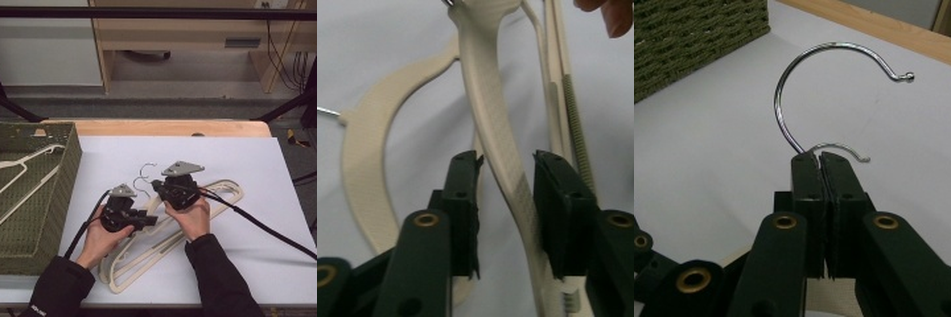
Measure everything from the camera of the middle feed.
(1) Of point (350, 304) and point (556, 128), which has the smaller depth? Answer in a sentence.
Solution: When point (350, 304) and point (556, 128) are compared by distance to the camera, the closer is point (350, 304).
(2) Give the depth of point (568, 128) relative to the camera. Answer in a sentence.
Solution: Relative to the camera, point (568, 128) sits at a depth of 19 centimetres.
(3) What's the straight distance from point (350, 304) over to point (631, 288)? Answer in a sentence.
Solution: Point (350, 304) and point (631, 288) sit about 5 centimetres from each other.
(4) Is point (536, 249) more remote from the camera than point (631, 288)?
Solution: Yes.
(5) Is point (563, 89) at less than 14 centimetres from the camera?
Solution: No.
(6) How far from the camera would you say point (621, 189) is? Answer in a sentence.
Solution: Point (621, 189) is at a depth of 18 centimetres.
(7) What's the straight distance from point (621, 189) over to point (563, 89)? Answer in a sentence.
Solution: A string stretched from point (621, 189) to point (563, 89) would measure 8 centimetres.
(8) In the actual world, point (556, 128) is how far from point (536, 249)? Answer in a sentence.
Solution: Taking depth into account, point (556, 128) and point (536, 249) are 12 centimetres apart.
